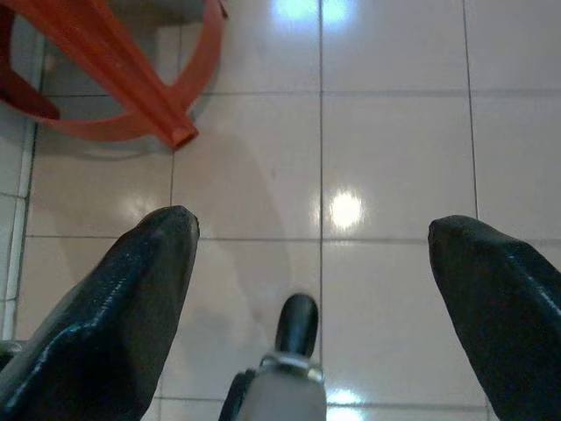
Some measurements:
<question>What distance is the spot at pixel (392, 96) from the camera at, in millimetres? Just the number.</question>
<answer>708</answer>
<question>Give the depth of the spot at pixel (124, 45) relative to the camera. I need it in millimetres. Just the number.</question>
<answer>458</answer>
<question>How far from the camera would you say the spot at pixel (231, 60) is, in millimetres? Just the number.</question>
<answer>717</answer>
